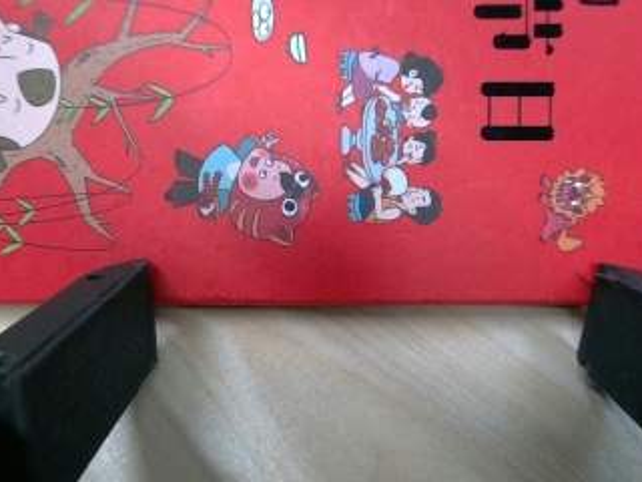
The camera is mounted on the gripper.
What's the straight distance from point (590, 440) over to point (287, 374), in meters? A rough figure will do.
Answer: ~0.06 m
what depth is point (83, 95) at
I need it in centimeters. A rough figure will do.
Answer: Somewhere near 8 cm.
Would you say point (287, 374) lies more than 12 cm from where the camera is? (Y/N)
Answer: N
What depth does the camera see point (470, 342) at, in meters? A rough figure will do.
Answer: I'd say 0.10 m.
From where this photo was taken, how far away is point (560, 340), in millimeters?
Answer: Close to 96 mm.
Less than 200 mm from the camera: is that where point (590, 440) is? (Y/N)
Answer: Y
